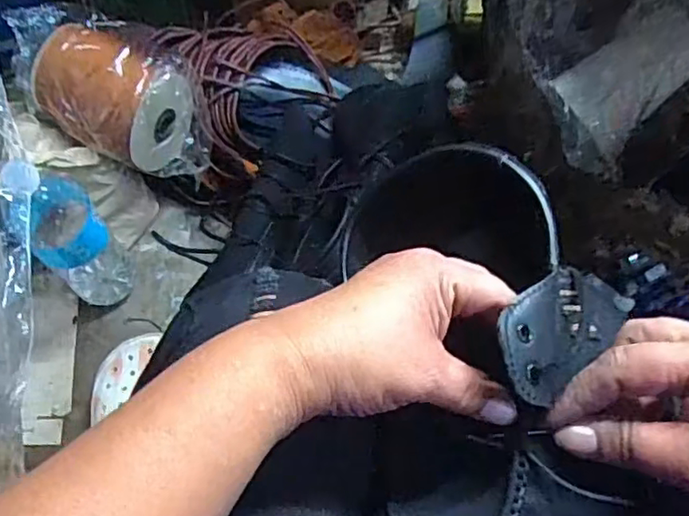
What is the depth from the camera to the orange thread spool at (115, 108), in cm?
67.6
